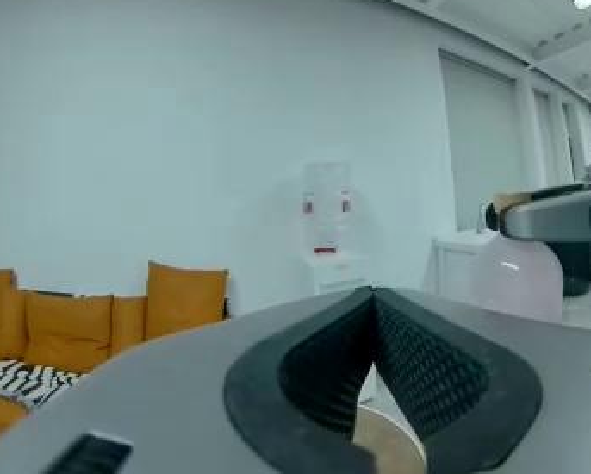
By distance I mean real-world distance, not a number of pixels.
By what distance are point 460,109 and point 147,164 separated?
2744 mm

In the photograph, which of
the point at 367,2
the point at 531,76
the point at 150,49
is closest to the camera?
the point at 150,49

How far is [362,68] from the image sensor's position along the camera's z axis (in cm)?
163.0

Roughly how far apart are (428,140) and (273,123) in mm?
1253

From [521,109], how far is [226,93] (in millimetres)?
3600

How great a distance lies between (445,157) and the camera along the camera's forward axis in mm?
1874

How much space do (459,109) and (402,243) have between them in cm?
159.4

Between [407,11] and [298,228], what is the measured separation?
2201 millimetres

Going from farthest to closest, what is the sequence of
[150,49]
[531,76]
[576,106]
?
[576,106]
[531,76]
[150,49]

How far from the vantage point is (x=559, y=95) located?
2385mm

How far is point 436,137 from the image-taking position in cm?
183.5

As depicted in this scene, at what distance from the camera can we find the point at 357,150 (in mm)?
1691

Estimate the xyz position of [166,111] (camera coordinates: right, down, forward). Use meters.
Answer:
(-0.797, -0.686, 1.417)

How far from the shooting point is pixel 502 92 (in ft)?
7.336

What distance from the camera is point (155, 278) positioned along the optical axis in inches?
56.45

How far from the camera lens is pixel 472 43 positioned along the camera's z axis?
1853 millimetres

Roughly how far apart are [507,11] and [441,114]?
1.535 metres

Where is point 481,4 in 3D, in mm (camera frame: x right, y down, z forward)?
(1715, -2236, 1429)

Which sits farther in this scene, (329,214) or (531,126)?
(531,126)

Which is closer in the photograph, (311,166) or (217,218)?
(311,166)

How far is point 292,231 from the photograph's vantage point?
1.653m

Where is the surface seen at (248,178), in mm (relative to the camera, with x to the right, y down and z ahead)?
(-284, -339, 1566)

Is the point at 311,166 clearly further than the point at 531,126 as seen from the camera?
No
